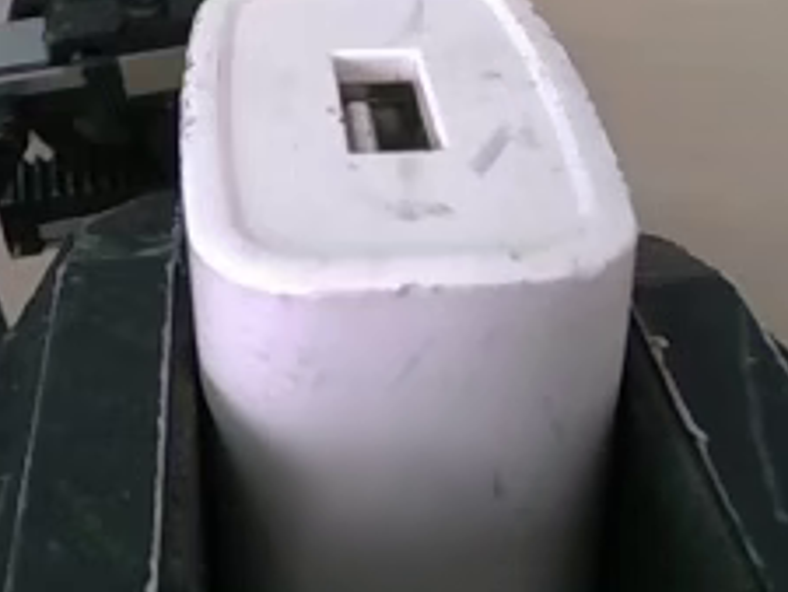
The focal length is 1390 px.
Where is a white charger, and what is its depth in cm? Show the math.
Location: (404, 194)
Opposite edges: (218, 441), (607, 441)
Apparent size = 607 - 218 = 389 px
Physical size ≈ 2.0 cm
Depth = focal length × physical size / apparent size = 1390 × 2.0 / 389 = 7.1 cm
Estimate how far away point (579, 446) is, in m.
0.069
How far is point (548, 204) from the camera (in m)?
0.069
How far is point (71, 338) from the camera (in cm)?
7.2
